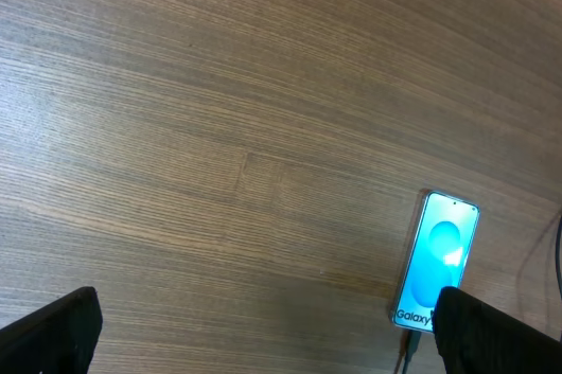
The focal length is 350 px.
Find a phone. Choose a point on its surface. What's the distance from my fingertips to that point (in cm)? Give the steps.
Where the fingertips would meet: pixel (266, 306), depth ≈ 9.5 cm
Phone: pixel (450, 215), depth ≈ 36.7 cm
Ahead = object depth - fingertip depth = 36.7 - 9.5 = 27.2 cm
Right of the fingertips ≈ 19.4 cm
Down from the fingertips ≈ 0.0 cm
Distance = √(ahead² + right² + down²) = √(27.2² + 19.4² + 0.0²) = 33.4 cm
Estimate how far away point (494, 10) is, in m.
0.380
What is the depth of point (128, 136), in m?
0.290
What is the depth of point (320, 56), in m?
0.331
